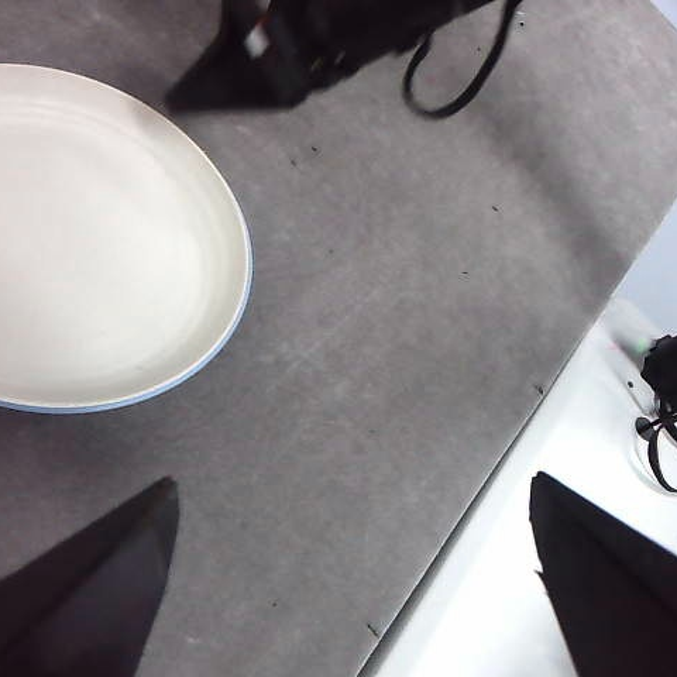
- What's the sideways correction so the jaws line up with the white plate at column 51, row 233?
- left by 0.159 m
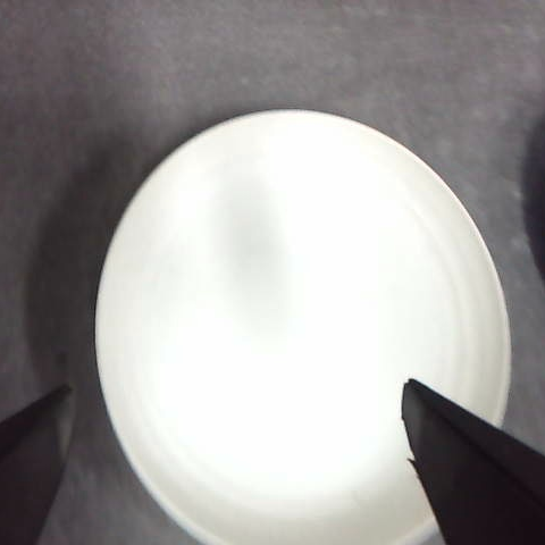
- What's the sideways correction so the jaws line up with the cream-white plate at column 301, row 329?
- right by 0.029 m
